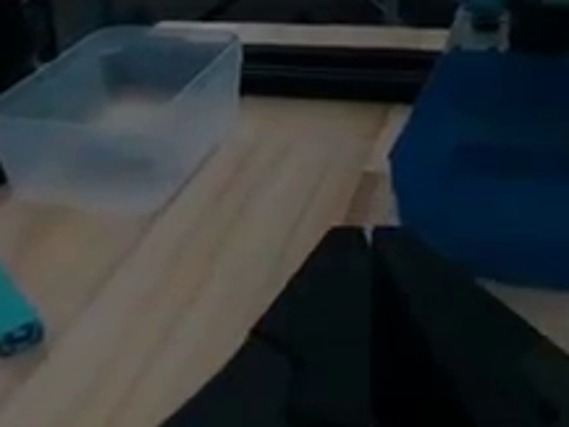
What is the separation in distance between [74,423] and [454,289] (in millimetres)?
343

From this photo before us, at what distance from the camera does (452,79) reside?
572mm

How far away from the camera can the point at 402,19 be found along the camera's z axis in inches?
118.92

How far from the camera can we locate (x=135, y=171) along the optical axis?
54.3cm

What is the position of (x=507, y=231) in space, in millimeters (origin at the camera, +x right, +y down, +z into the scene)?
(117, 9, 448)

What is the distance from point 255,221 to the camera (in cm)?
53.8

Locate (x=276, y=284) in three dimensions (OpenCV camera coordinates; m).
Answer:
(-0.004, 0.038, 0.481)

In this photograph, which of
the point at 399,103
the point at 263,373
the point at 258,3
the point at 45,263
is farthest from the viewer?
the point at 258,3

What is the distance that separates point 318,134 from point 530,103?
16.1 cm

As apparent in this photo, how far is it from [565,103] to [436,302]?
50.5cm

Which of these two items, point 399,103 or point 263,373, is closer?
point 263,373

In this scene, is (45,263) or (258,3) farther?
(258,3)

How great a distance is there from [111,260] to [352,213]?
5.95 inches

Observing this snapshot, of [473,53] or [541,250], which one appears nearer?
[541,250]

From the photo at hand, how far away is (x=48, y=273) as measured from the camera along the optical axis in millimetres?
504

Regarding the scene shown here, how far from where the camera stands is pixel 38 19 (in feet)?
7.980

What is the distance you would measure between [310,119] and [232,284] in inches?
8.69

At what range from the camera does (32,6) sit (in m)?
2.413

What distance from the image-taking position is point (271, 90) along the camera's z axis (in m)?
0.709

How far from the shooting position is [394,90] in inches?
26.63

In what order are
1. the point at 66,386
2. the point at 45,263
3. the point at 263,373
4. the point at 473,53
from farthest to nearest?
1. the point at 473,53
2. the point at 45,263
3. the point at 66,386
4. the point at 263,373

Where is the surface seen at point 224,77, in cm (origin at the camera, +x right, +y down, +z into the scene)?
(-4.5, -10.3, 63.0)

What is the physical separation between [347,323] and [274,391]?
0.014 meters
